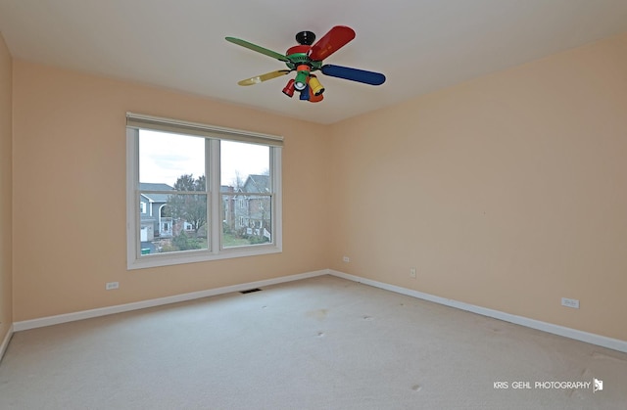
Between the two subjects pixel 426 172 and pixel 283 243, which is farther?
pixel 283 243

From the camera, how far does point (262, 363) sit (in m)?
2.40

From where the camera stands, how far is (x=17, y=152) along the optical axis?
9.78ft

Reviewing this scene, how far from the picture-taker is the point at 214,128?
13.5ft

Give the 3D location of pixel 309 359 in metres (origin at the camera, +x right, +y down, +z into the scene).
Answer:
(-0.03, 1.21, 2.46)

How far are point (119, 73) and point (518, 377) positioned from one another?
447 cm

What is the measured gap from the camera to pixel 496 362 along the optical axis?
2.40 metres

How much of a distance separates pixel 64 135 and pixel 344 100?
10.4 feet

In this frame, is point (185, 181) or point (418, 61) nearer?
point (418, 61)

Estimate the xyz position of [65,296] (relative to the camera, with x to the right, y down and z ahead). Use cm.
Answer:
(-255, 95, 322)

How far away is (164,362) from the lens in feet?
7.90

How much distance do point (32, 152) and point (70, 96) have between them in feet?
2.20

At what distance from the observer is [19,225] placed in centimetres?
301

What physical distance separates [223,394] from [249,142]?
128 inches

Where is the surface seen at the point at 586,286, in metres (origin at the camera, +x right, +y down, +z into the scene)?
(2.40, 0.72, 2.77)

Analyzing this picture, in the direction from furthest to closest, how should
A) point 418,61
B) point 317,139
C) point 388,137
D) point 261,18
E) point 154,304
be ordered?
1. point 317,139
2. point 388,137
3. point 154,304
4. point 418,61
5. point 261,18

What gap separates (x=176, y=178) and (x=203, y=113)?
90 cm

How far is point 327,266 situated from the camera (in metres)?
5.42

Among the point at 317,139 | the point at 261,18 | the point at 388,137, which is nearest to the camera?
the point at 261,18

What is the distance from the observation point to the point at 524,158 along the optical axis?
122 inches

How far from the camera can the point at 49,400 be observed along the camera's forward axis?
1.95 metres

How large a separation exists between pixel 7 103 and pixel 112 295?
208cm

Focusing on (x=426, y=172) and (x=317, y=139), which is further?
(x=317, y=139)
